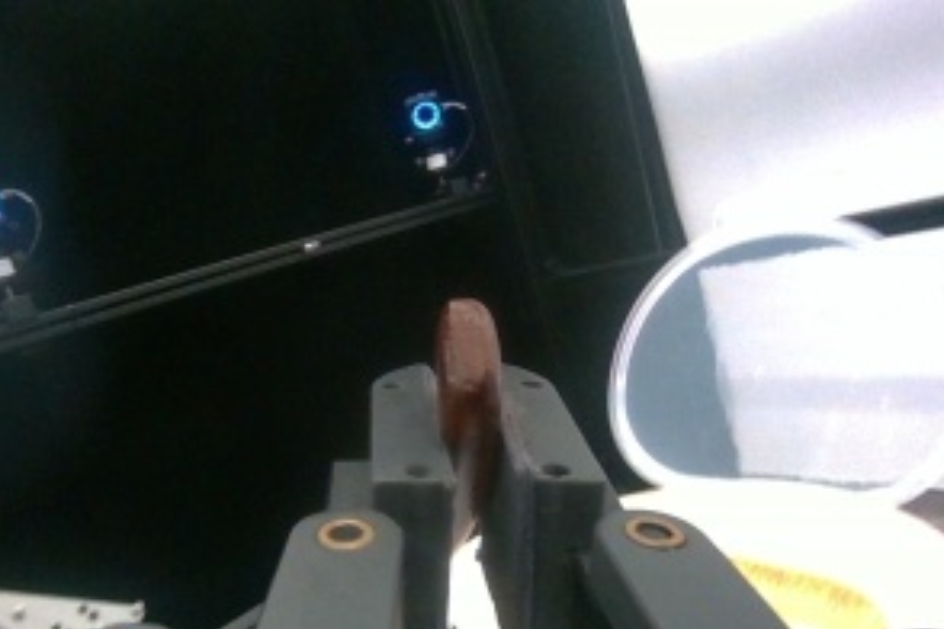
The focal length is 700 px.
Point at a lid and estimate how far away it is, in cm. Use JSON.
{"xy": [794, 367], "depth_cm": 30.7}
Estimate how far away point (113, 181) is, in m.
1.144
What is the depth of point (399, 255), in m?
1.439
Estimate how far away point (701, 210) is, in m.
1.658
